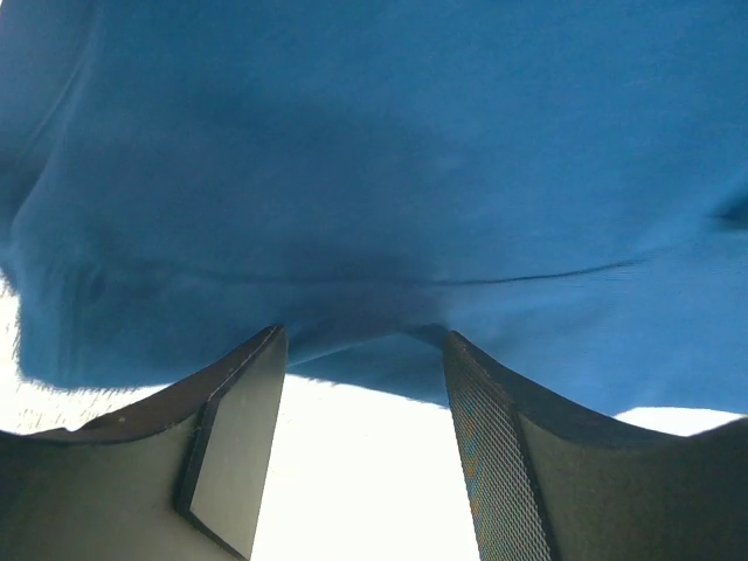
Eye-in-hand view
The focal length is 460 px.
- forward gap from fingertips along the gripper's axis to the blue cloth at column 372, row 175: 0.024 m
